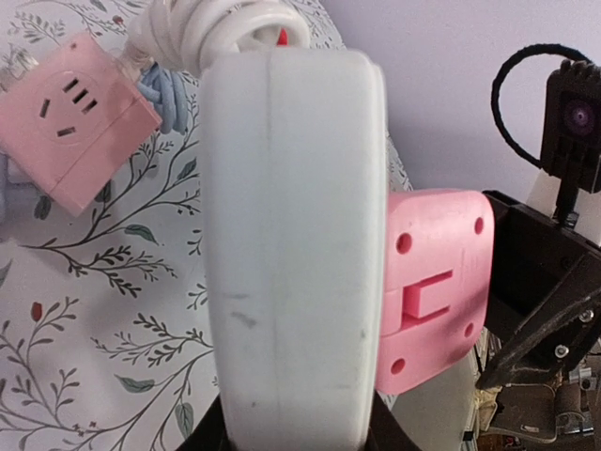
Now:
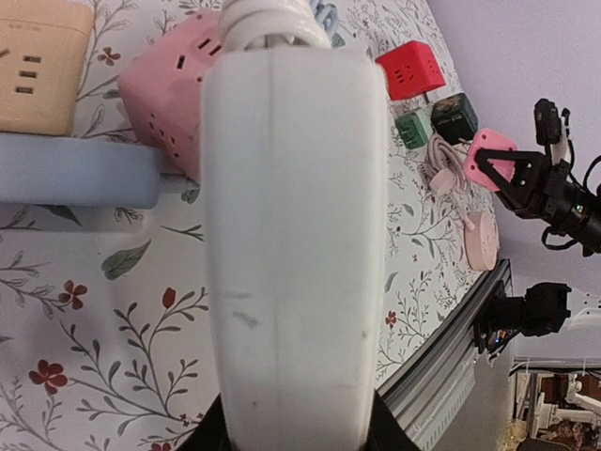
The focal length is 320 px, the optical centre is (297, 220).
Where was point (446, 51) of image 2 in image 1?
[332, 26]
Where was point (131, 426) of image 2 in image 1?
[30, 441]
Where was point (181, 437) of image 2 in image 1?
[81, 448]
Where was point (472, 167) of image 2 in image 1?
hidden
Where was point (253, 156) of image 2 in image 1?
moved
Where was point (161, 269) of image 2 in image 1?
[25, 285]
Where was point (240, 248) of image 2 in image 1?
moved
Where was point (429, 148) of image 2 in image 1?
hidden
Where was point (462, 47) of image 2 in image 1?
[350, 20]
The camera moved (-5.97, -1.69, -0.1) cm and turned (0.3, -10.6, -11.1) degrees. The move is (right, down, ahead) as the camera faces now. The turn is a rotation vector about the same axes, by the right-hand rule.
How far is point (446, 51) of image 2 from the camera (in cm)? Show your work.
In image 1: (332, 26)
Lens distortion: too large to triangulate
Depth by eye ≈ 59.3 cm
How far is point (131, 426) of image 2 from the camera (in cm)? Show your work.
In image 1: (30, 441)
Lens distortion: too large to triangulate
Depth by eye ≈ 13.6 cm
